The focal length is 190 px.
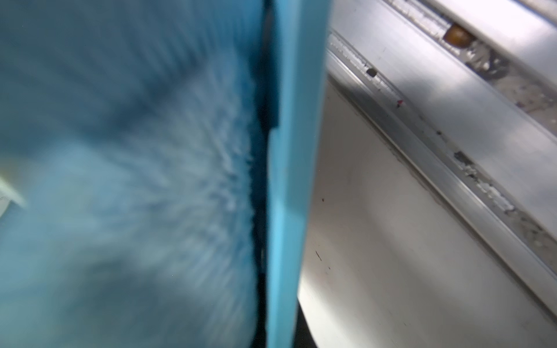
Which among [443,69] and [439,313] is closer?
[443,69]

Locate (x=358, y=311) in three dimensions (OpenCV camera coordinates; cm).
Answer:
(7.4, 11.6, 17.2)

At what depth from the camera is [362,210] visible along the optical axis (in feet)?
0.449

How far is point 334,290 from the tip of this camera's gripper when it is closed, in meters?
0.122

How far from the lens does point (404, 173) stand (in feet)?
0.357

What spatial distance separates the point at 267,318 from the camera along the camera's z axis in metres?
0.064

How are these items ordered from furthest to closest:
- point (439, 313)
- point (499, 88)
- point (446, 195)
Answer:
point (439, 313) > point (446, 195) > point (499, 88)

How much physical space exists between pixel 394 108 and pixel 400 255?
8.7 centimetres

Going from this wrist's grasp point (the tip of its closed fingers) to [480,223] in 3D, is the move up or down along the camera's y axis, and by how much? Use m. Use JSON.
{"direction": "up", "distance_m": 0.028}

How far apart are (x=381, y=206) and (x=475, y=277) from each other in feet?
0.170

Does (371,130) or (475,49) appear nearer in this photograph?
(475,49)

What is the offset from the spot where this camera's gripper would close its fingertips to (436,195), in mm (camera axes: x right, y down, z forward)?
(83, -39, 5)

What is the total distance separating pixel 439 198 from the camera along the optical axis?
0.100 m

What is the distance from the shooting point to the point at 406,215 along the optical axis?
0.379 feet

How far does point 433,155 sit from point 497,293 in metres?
0.069

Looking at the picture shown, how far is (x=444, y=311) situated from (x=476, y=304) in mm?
19

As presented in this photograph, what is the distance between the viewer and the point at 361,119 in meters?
0.118

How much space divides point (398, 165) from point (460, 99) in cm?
3.9

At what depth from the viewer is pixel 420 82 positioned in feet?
0.300

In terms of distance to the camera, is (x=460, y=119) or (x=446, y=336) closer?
(x=460, y=119)

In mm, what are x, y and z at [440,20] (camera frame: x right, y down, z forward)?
(70, -60, 82)

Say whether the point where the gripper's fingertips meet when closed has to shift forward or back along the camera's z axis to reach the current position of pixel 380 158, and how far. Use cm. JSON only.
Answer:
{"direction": "forward", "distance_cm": 2.1}

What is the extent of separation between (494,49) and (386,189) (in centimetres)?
7.2

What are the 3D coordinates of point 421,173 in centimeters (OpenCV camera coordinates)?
(7.7, 0.1, 10.3)

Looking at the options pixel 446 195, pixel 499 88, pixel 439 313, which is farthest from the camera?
pixel 439 313

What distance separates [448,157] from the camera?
3.64 inches

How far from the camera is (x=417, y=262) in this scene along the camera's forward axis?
0.119 m
